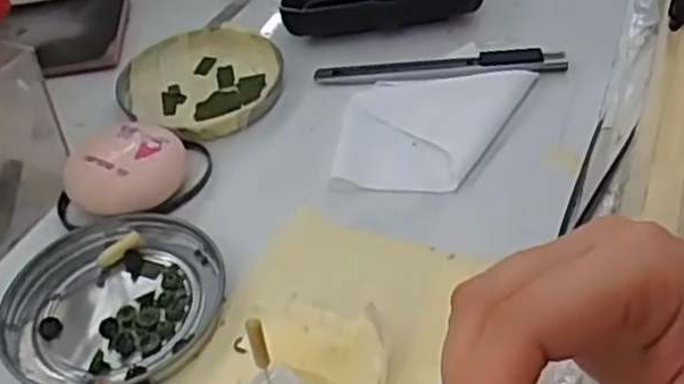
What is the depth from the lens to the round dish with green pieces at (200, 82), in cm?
40.1
